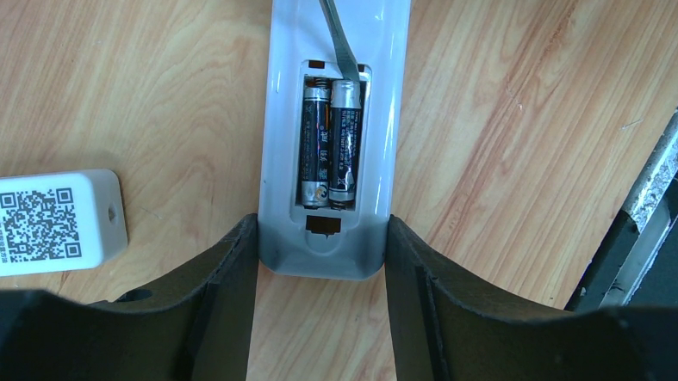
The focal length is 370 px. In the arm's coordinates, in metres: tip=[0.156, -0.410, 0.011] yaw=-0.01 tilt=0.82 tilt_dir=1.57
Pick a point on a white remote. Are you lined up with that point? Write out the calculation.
White remote: at (40, 224)
Where the gripper would land if it went straight down: (323, 224)
Error right in the image ≈ -0.100 m
Error up in the image ≈ 0.002 m
Image right, in the arm's axes = (cos(yaw), sin(yaw)) = (cos(-0.01), sin(-0.01)) = (1.000, -0.010)
Image up, in the arm's axes = (-sin(yaw), cos(yaw)) = (0.010, 1.000)
Move = error right × image right + error up × image up = -0.100 × (1.000, -0.010) + 0.002 × (0.010, 1.000) = (-0.100, 0.003) m
Target = tip + move = (0.156, -0.410) + (-0.100, 0.003) = (0.056, -0.407) m
Distance to move = √((-0.100)² + 0.003²) = 0.100 m
Lined up (within 0.02 m)? 0.100 ≥ 0.02, so no
